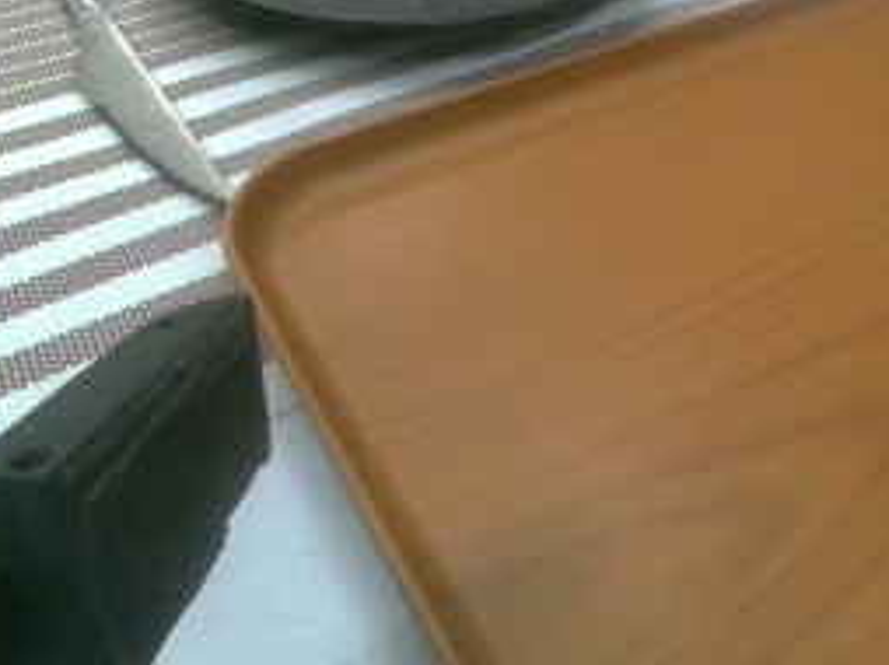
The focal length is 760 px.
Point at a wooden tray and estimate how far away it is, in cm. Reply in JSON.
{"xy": [607, 278], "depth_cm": 19.6}
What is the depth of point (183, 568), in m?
0.074
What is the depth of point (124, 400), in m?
0.069
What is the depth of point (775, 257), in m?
0.204
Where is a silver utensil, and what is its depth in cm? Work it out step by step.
Position in the image: (113, 78)
Opposite edges: (78, 78), (129, 42)
Size in the image = sqrt((129 - 78)^2 + (78 - 42)^2) = 62 px
Actual size ≈ 2.1 cm
Depth = focal length * actual size / size in the image = 760 * 2.1 / 62 = 25.7 cm
